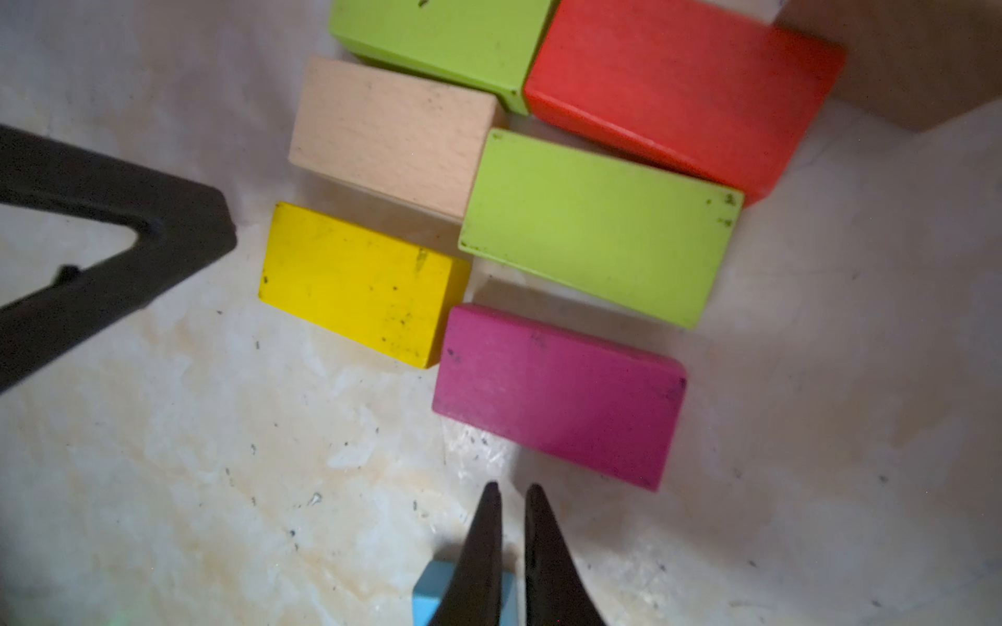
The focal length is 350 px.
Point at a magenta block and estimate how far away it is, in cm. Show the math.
Location: (572, 394)
Edge pixels: (441, 362), (674, 428)
Span in the image = sqrt((674 - 441)^2 + (428 - 362)^2) = 242 px
Physical span ≈ 6.0 cm
Distance = focal length * physical span / span in the image = 350 * 6.0 / 242 = 8.7 cm
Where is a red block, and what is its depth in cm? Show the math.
Location: (683, 83)
Edge pixels: (551, 24), (805, 132)
Span in the image = sqrt((805 - 551)^2 + (132 - 24)^2) = 276 px
Physical span ≈ 6.0 cm
Distance = focal length * physical span / span in the image = 350 * 6.0 / 276 = 7.6 cm
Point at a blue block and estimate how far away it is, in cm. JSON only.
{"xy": [433, 583], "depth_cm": 10.5}
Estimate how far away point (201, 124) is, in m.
0.132
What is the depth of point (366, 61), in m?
0.112
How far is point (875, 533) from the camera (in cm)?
8.6
